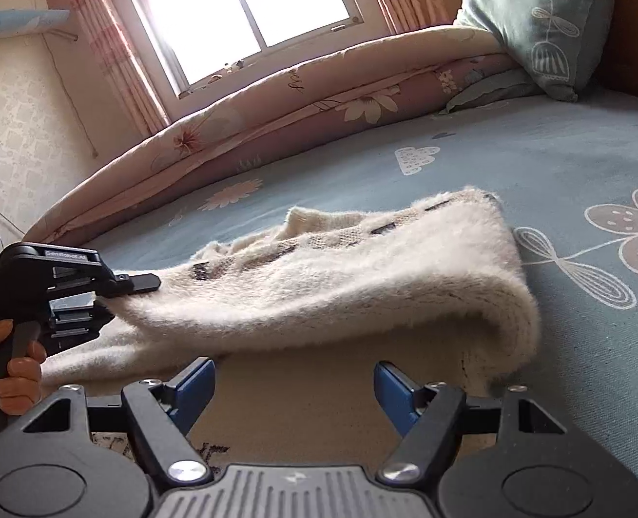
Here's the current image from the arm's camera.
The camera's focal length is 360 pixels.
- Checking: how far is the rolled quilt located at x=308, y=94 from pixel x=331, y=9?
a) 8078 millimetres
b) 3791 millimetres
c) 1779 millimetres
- c
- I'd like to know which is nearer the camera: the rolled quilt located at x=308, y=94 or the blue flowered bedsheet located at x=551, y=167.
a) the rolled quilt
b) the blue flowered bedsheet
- b
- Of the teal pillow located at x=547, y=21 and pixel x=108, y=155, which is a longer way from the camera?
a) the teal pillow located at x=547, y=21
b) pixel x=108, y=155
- b
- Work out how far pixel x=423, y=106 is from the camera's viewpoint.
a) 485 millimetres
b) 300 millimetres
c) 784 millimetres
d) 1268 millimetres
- c
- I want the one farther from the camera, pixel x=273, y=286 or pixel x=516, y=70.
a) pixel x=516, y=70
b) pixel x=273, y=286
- a
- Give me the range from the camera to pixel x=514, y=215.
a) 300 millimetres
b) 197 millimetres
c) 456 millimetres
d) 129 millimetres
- a
